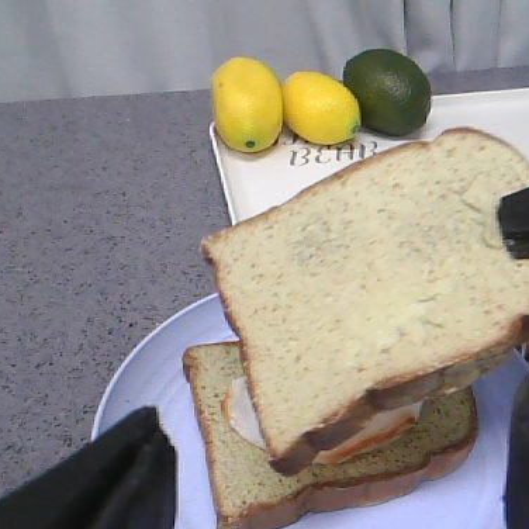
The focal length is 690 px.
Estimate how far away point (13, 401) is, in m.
0.378
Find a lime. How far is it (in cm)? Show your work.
Position in the image: (390, 85)
Opposite edges: (372, 49), (409, 133)
Size in pixels = sqrt((409 - 372)^2 + (133 - 49)^2) = 92 px
Real size ≈ 7.8 cm
Distance = focal length * real size / size in pixels = 690 * 7.8 / 92 = 58.5 cm
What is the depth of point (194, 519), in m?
0.320
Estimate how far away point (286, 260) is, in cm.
27.7
